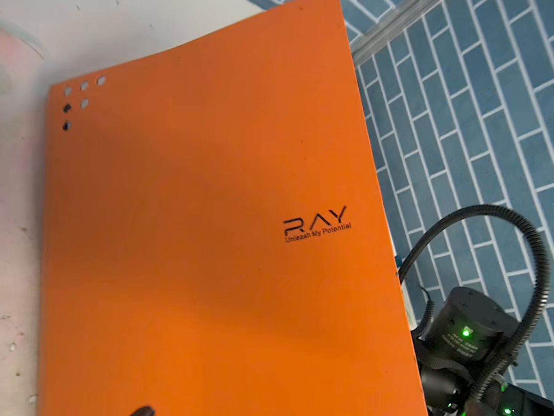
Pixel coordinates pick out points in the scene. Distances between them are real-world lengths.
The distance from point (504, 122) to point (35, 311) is 71 cm.
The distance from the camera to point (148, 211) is 22 cm.
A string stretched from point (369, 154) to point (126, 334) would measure 18 cm.
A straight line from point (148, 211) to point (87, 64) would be 19 cm long.
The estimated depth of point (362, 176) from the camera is 17 cm.
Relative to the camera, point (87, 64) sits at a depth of 33 cm.
